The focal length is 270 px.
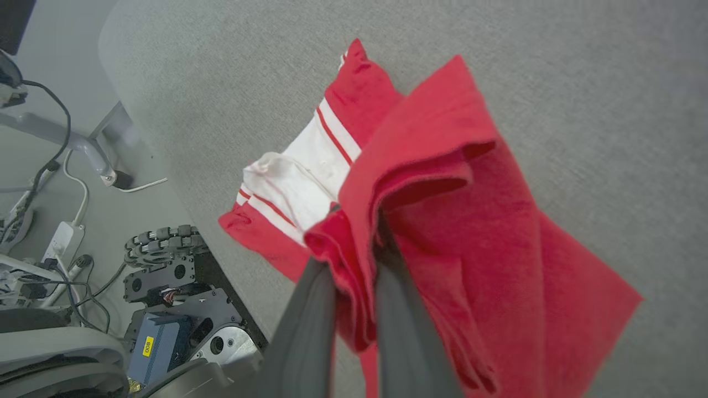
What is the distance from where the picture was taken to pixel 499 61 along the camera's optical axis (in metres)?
0.194

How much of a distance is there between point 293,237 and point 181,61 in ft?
0.891

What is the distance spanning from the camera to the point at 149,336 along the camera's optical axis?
45.6cm

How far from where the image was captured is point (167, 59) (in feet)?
1.067

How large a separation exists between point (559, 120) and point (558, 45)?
0.061 metres

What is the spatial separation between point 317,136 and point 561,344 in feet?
0.674

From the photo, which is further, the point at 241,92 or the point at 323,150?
the point at 241,92

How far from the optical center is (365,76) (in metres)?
0.199

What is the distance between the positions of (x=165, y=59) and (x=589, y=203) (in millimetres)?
446

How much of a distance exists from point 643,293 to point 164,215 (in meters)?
0.910

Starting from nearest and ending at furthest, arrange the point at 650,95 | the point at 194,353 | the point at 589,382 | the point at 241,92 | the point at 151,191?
the point at 589,382 → the point at 650,95 → the point at 241,92 → the point at 194,353 → the point at 151,191

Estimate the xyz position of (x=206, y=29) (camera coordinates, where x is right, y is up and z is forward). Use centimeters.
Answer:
(-17.0, 19.7, 30.9)

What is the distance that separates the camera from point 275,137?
0.242m

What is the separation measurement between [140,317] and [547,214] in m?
0.655

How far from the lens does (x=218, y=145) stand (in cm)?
26.8

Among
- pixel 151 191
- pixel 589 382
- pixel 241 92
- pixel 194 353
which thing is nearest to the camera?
pixel 589 382

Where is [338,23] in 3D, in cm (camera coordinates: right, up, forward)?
(-1.3, 16.1, 24.8)

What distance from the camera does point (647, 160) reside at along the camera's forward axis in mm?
152

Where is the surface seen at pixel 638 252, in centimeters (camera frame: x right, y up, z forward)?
(16.1, -3.1, 14.4)

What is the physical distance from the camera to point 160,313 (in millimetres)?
491

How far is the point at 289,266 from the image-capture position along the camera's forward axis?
0.205m

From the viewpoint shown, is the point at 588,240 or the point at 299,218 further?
the point at 299,218
